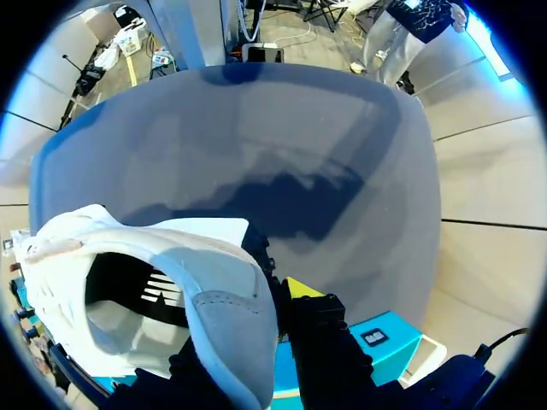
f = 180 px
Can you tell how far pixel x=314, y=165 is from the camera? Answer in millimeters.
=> 331 mm from the camera.
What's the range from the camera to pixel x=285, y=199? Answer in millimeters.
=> 326 mm or so.
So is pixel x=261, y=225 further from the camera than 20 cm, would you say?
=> Yes
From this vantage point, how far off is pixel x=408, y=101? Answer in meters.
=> Estimated at 0.368 m.
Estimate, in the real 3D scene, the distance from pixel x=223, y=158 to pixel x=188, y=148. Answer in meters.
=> It comes to 0.074 m.
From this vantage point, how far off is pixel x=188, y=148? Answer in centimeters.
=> About 30.2 cm from the camera.
